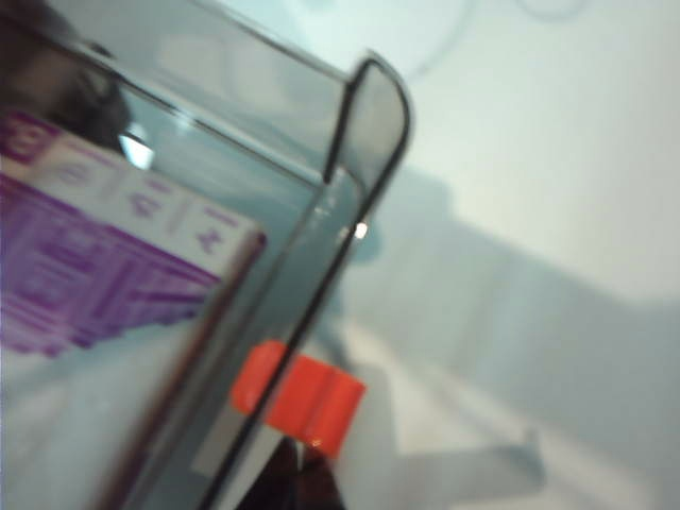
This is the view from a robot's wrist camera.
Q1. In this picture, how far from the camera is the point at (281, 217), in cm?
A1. 19.2 cm.

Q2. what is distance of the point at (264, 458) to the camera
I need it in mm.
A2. 163 mm.

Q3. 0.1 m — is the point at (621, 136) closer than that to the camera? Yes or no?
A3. No.

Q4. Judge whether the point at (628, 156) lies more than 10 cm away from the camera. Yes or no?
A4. Yes.

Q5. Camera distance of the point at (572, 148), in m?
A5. 0.228 m.

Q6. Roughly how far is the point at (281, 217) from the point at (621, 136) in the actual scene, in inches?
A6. 6.7 in.

